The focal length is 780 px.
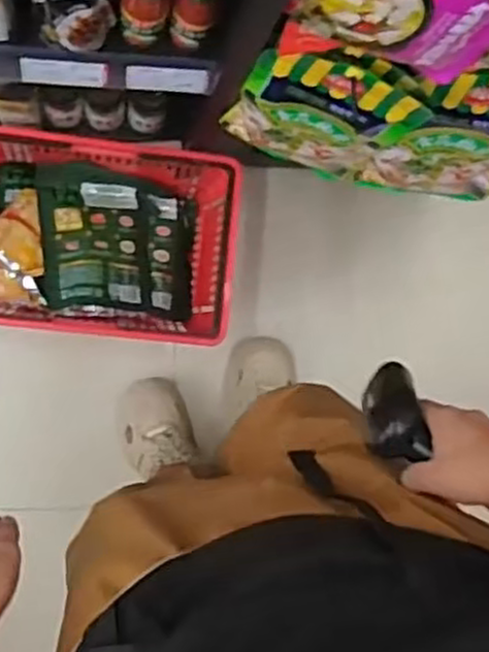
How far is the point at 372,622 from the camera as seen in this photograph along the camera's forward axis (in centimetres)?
43.6

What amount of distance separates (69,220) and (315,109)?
0.486 metres

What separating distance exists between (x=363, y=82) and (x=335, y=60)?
0.037m

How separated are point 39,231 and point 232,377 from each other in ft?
1.364

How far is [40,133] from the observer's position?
3.728 ft

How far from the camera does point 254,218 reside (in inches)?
54.94

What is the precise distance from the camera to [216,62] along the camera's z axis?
86.6 cm

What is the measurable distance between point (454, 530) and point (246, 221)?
85.6 cm

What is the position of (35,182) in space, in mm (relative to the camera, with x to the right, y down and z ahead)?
(-328, -227, 1209)

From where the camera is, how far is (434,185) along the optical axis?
3.192 feet

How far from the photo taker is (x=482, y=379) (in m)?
1.516

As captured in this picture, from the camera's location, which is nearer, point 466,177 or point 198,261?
point 466,177

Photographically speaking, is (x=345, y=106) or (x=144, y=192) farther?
(x=144, y=192)

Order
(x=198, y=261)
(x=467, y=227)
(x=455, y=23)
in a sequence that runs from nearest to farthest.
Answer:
(x=455, y=23) < (x=198, y=261) < (x=467, y=227)

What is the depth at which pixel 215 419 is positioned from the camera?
137.4cm

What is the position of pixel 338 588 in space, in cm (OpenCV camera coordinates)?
(5.5, 15.5, 47.3)

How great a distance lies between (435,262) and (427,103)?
0.698 meters

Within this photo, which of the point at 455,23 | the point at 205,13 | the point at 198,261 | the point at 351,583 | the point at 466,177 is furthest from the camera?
the point at 198,261

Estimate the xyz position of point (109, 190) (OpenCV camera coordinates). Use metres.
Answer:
(-0.217, -0.219, 1.241)

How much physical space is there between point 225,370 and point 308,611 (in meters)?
0.918

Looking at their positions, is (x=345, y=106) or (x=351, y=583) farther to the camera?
(x=345, y=106)

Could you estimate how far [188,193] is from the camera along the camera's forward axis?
4.260 ft

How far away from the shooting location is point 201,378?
1365 millimetres
